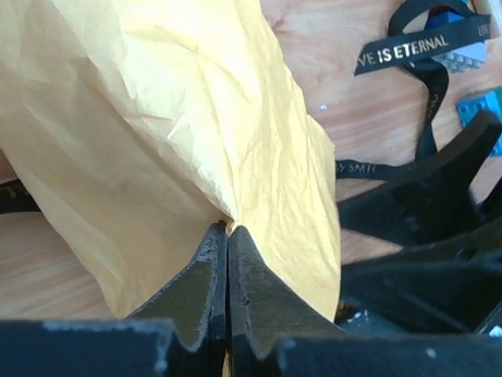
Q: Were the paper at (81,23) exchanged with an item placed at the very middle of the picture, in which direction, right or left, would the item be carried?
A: left
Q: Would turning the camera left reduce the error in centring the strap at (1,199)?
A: yes
